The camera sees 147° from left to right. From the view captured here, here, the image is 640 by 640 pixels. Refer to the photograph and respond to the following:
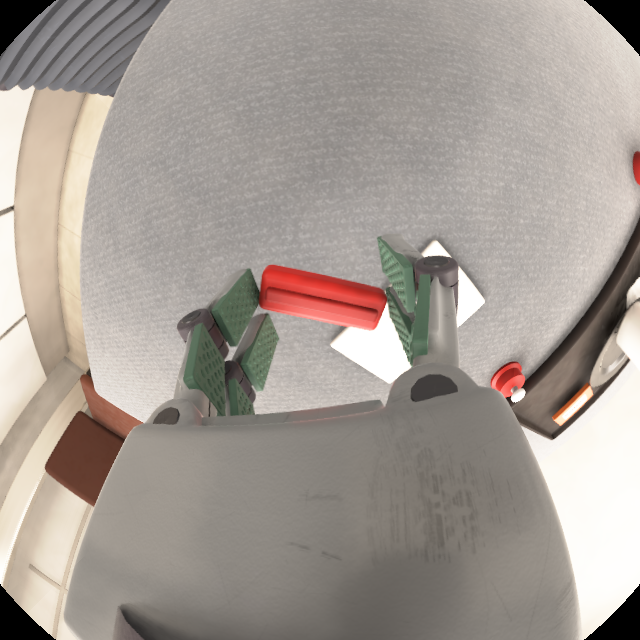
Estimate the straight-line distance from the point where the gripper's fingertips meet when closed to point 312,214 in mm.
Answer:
92

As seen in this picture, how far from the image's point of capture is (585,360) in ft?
0.848

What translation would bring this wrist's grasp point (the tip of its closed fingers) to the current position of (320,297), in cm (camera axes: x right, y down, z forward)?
(-0.1, -0.3, -0.2)

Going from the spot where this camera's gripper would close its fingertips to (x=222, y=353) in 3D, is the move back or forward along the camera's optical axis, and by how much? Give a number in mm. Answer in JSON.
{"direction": "back", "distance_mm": 29}

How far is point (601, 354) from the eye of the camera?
0.212m

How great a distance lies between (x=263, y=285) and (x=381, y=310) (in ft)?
0.208

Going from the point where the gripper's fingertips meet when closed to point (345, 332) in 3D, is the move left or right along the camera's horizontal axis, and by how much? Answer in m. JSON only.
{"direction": "right", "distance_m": 0.023}

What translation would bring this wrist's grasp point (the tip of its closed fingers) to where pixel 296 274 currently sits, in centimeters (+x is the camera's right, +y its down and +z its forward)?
(-1.3, -1.5, -0.4)

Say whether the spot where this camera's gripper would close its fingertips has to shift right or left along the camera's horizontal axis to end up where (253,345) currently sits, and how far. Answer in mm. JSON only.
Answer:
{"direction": "left", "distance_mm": 35}

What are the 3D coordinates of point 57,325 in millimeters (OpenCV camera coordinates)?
(-1938, 41, 1113)

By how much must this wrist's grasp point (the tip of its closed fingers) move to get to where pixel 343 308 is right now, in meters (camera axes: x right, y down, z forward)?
(0.011, 0.002, -0.002)

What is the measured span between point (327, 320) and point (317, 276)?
0.024 meters

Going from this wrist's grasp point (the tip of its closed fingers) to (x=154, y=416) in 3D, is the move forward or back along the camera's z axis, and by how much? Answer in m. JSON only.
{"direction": "back", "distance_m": 0.081}

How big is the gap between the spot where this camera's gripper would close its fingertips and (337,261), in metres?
0.086

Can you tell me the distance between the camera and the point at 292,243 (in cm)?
19.6

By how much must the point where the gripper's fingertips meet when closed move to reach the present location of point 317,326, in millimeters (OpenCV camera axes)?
(-4, 14, 110)

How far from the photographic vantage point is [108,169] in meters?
0.150

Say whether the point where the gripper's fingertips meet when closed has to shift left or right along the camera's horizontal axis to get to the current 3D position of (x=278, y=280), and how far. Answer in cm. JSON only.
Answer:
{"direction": "left", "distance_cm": 2.2}

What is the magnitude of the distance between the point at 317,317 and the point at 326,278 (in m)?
0.021

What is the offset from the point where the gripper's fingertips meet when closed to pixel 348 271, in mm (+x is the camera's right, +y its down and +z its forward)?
(23, -33, 79)
